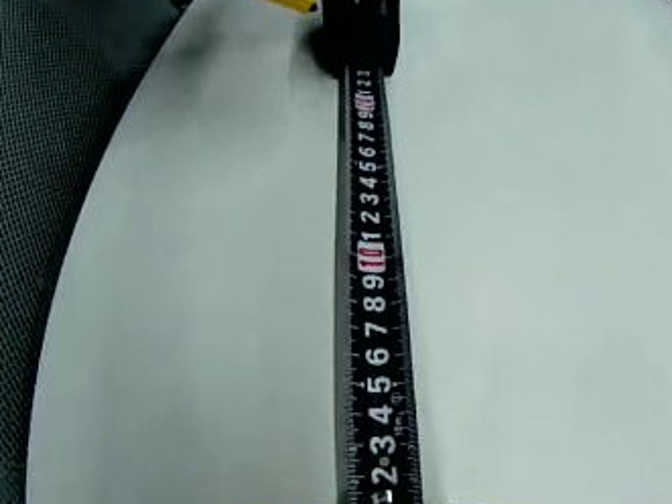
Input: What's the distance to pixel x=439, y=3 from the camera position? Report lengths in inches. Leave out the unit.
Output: 12.3
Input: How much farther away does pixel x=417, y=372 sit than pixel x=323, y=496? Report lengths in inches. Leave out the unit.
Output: 0.8
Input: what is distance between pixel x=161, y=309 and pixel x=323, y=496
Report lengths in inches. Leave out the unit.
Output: 4.1
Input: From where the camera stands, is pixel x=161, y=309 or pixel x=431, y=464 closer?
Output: pixel x=431, y=464
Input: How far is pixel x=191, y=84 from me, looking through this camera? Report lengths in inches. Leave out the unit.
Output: 10.8
